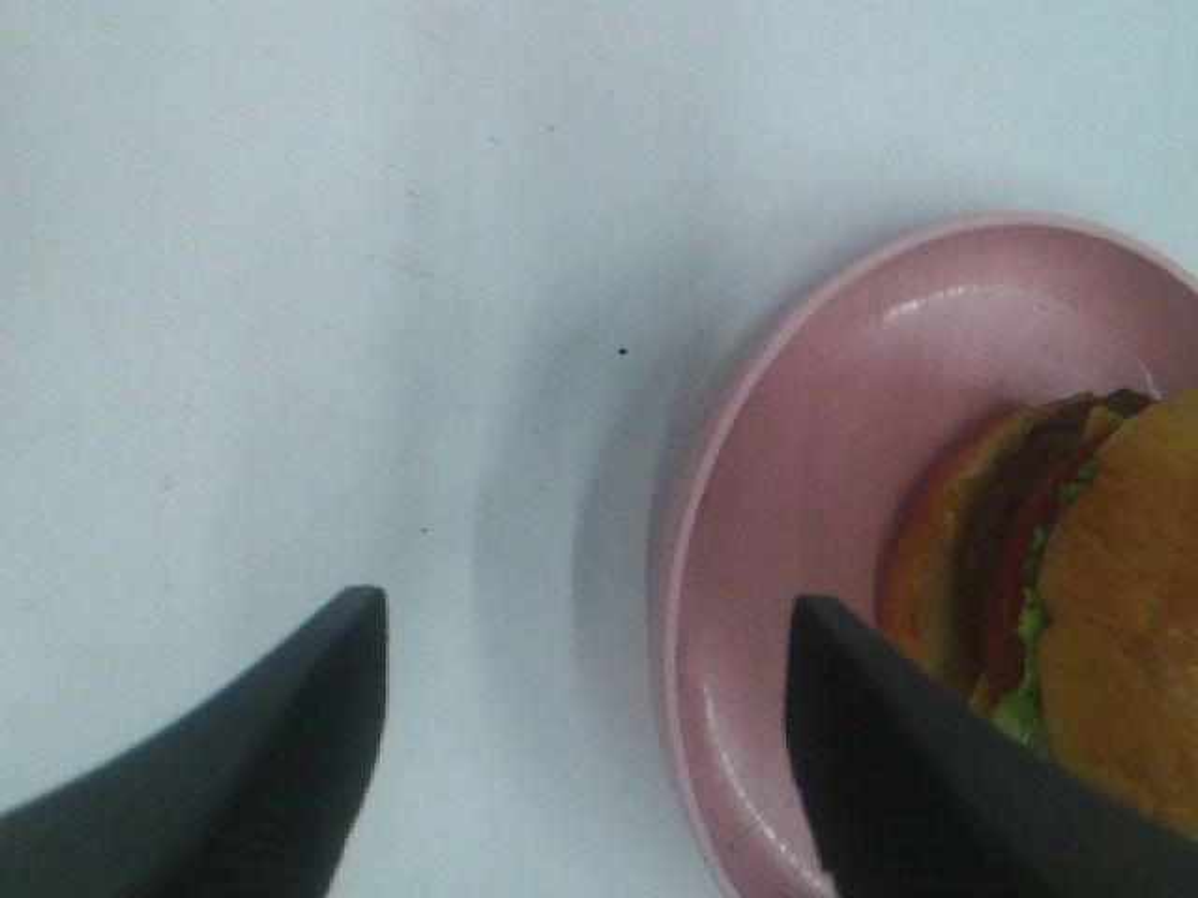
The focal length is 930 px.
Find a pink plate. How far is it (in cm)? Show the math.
Position in the image: (824, 451)
Edge pixels: (680, 781), (1077, 223)
Size in pixels = √((1077 - 680)² + (781 - 223)²) = 685 px
Actual size ≈ 16.8 cm
Distance = focal length × actual size / size in pixels = 930 × 16.8 / 685 = 22.8 cm
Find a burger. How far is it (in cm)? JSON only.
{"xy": [1109, 595], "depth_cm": 19.0}
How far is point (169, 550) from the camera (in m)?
0.20
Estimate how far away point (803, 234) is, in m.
0.24
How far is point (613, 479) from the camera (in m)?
0.23
